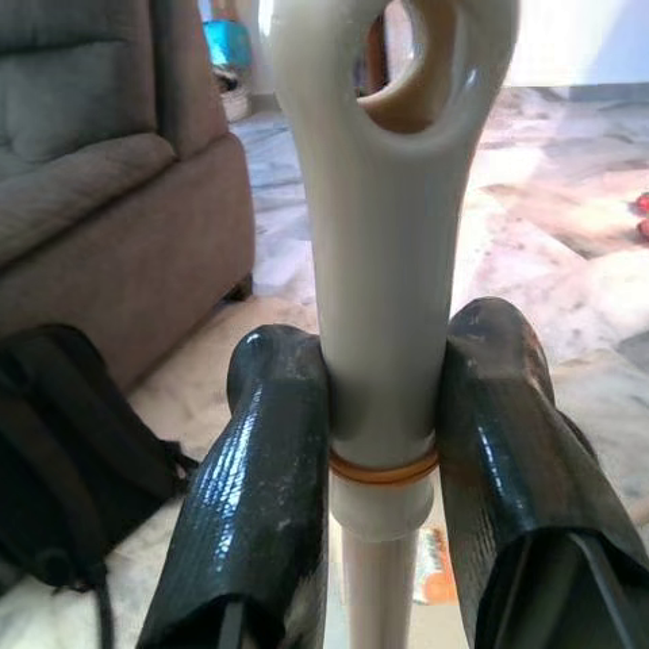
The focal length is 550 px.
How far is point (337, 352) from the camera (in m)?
0.085
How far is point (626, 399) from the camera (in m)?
1.048
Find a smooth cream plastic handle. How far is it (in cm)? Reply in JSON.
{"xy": [387, 156], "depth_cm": 6.4}
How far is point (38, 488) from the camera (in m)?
0.862
